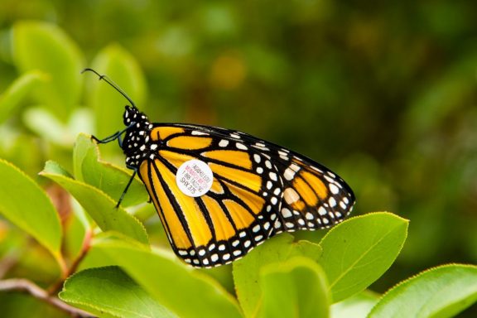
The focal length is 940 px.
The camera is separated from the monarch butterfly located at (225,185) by 9.8 inches.
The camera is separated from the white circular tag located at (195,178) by 9.1 inches.
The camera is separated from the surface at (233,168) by 9.8 inches.
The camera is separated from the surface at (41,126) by 11.3 inches.
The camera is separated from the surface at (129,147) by 9.6 inches.
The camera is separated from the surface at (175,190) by 9.3 inches.
